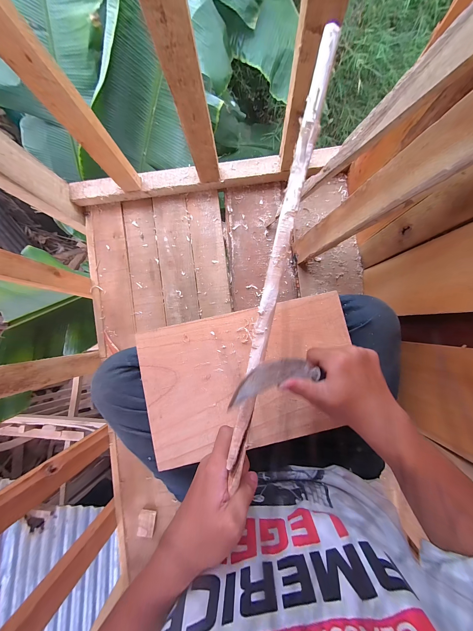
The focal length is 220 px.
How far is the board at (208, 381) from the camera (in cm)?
34.5
